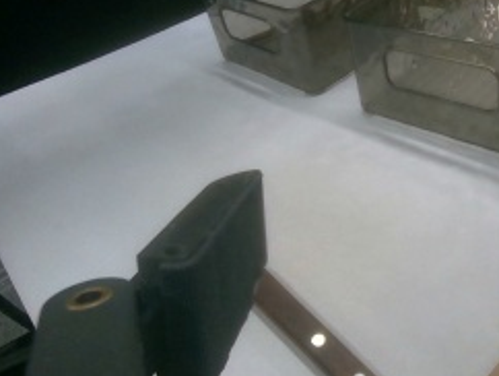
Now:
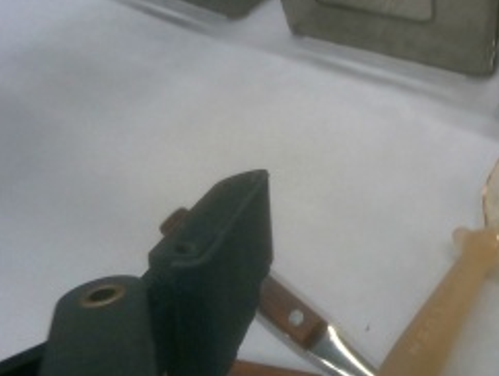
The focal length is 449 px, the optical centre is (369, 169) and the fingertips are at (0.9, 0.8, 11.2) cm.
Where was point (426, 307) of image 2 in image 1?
out of view
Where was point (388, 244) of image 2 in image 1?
[448, 318]
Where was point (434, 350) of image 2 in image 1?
out of view
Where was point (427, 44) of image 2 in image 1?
[491, 130]
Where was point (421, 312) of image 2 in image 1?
out of view
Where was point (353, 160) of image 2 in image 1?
[416, 233]
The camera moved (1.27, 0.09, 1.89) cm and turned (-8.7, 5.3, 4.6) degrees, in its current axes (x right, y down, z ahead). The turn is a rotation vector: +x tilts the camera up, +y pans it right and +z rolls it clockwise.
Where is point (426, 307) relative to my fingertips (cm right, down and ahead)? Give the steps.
Match in image 1: out of view, so can't triangulate
Depth by eye ≈ 16.8 cm
Right of the camera = (x - centre x) × depth / focal length = (426 - 369) × 16.8 / 449 = 2.1 cm
Down from the camera = (y - centre y) × depth / focal length = (307 - 169) × 16.8 / 449 = 5.2 cm
From the fingertips = (right, down, depth) - fingertips = (2.1, 5.2, 16.8) - (0.9, 0.8, 11.2) = (1.2, 4.4, 5.6) cm
Would the fingertips close on that exact spot? no
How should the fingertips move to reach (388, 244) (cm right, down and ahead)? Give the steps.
Match in image 1: (448, 318)
Lens distortion: small
With the camera's turn undone = (448, 318) rotated by (8.7, -5.3, -4.6) degrees = (412, 239)
Parallax in x = 412 - 388 = 24 px
Pixels from centre = 412 - 369 = 43 px
Depth = (focal length × move right - pixels from centre × move ahead) / parallax = (449 × 1.27 - 43 × 1.89) / 24 = (570.23 - 81.27) / 24 = 488.96 / 24 = 20.4 cm
Right of the camera = (x - centre x) × depth / focal length = (388 - 369) × 20.4 / 449 = 0.9 cm
Down from the camera = (y - centre y) × depth / focal length = (244 - 169) × 20.4 / 449 = 3.4 cm
From the fingertips = (right, down, depth) - fingertips = (0.9, 3.4, 20.4) - (0.9, 0.8, 11.2) = (0.0, 2.6, 9.2) cm
Would the fingertips close on that exact spot? no
